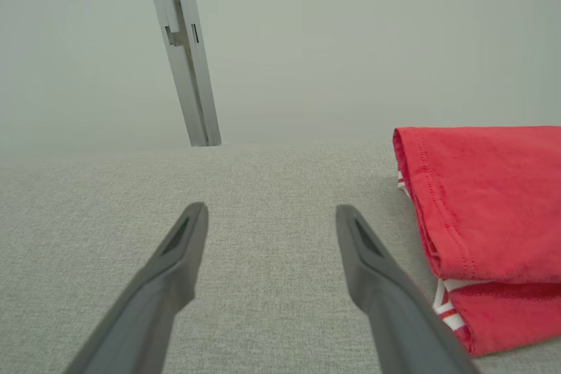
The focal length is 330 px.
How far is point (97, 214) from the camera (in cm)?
32.6
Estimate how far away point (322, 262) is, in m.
0.246
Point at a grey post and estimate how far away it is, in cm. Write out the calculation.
Location: (182, 50)
Edge pixels: (166, 51), (205, 43)
Size in pixels = sqrt((205 - 166)^2 + (51 - 43)^2) = 40 px
True size: about 8.3 cm
Depth = focal length * true size / size in pixels = 330 * 8.3 / 40 = 68.5 cm
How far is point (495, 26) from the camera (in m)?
0.611
